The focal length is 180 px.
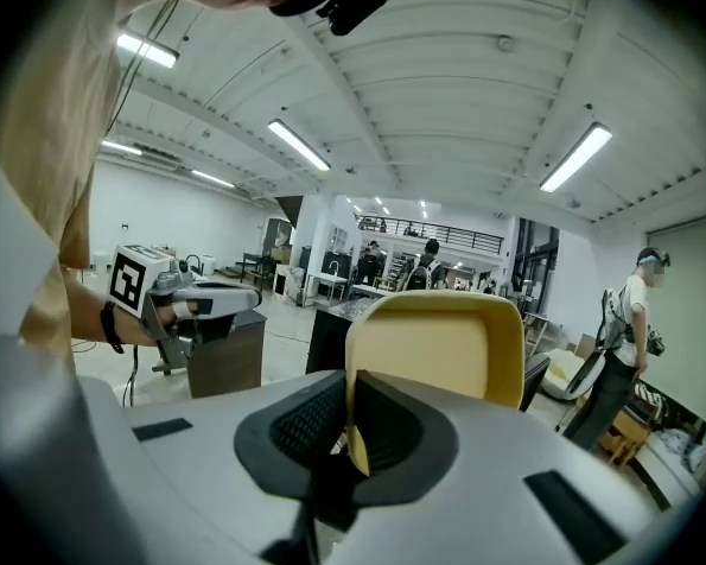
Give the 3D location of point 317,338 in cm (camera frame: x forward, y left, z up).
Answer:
(39.9, 8.2, -12.9)

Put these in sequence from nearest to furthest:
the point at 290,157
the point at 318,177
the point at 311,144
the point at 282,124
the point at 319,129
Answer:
the point at 282,124
the point at 319,129
the point at 311,144
the point at 290,157
the point at 318,177

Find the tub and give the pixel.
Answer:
(445,344)

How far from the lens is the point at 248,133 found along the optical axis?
2112mm

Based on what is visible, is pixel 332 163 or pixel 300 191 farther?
pixel 300 191

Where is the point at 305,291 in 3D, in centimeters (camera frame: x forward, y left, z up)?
(379.3, 101.7, -19.0)

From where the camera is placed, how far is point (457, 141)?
162.7 centimetres

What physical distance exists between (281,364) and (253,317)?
101.8 cm

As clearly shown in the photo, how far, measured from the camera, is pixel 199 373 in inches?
25.95

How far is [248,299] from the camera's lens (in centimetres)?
22.1

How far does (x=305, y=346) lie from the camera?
2.230m

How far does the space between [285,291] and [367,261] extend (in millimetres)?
1834

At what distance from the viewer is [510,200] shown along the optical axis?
7.218 ft

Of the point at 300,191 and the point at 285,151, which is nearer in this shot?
the point at 285,151

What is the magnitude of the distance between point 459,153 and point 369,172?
1.589 meters

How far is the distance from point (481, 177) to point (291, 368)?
356.7cm

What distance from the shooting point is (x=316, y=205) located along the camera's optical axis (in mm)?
4214

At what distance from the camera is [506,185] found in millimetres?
2040
